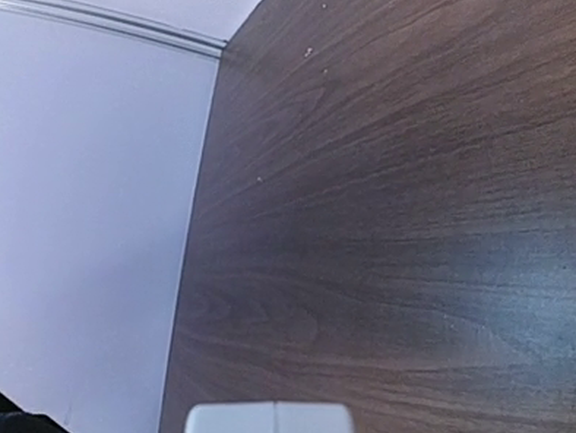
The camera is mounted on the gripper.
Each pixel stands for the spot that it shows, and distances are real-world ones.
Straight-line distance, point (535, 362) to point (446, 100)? About 6.0 inches
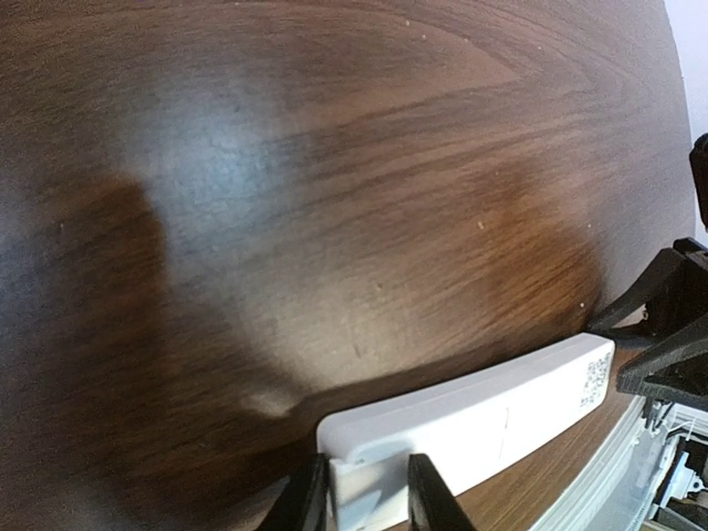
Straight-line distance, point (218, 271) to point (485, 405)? About 3.3 inches
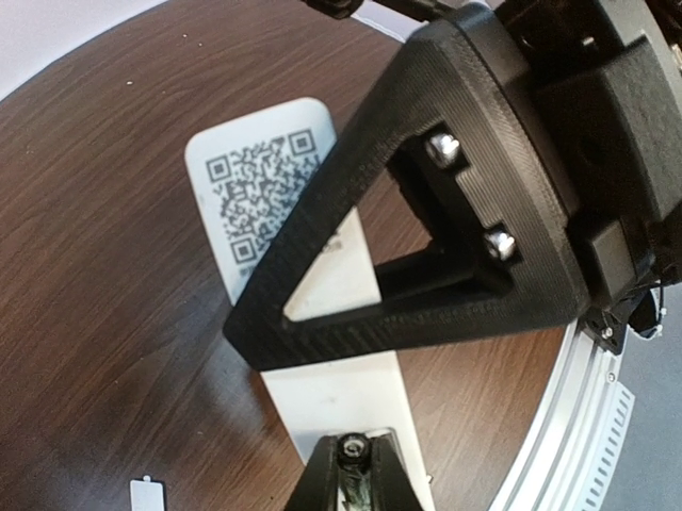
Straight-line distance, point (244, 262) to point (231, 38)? About 17.5 inches
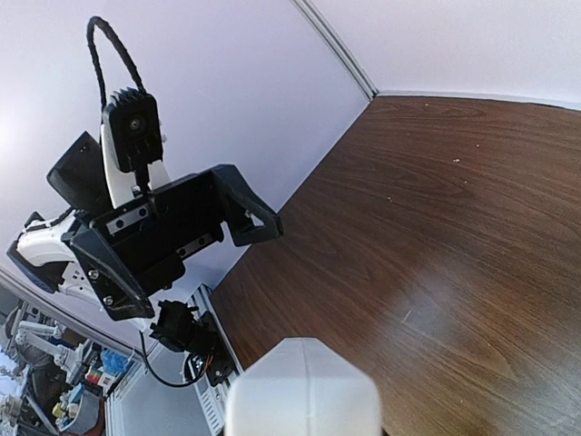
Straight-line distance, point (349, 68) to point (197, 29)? About 17.0 inches
